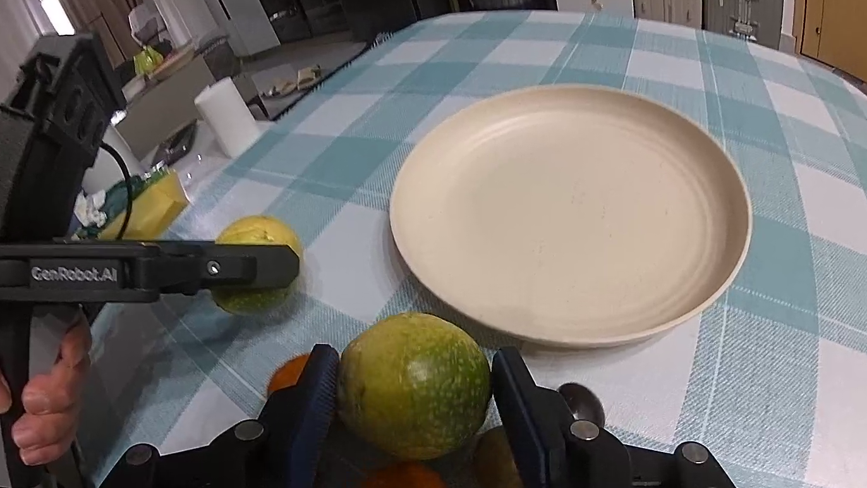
Q1. Applying a synthetic depth-of-field filter focused right near the lens, which would lose more detail, the white paper roll at (x=223, y=108) or the speckled green-yellow round fruit at (x=412, y=378)?
A1. the white paper roll

Q2. Splitting the picture with one vertical line so the white paper roll at (x=223, y=108) and the speckled green-yellow round fruit at (x=412, y=378) land on different sides, which side gets the speckled green-yellow round fruit at (x=412, y=378): right or left?
A2. right

Q3. Of the two ends of the x-interval covering the speckled green-yellow round fruit at (x=412, y=378) and the white paper roll at (x=223, y=108), which, left or right, is set by the white paper roll at (x=223, y=108)?
A3. left

Q4. Plotting raw top-origin pixel (x, y) centers on a standard y-up chart, which point sits nearer the chart's bottom, the speckled green-yellow round fruit at (x=412, y=378) or the white paper roll at (x=223, y=108)?
A4. the white paper roll

